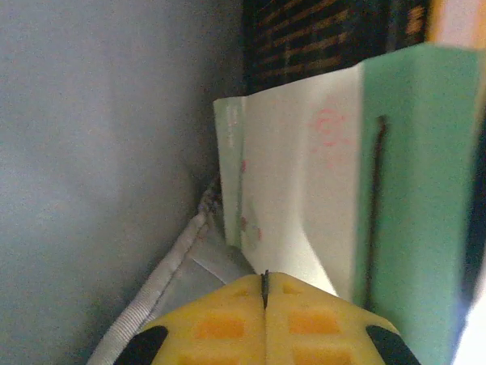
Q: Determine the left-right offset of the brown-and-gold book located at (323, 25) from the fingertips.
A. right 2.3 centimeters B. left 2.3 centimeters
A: A
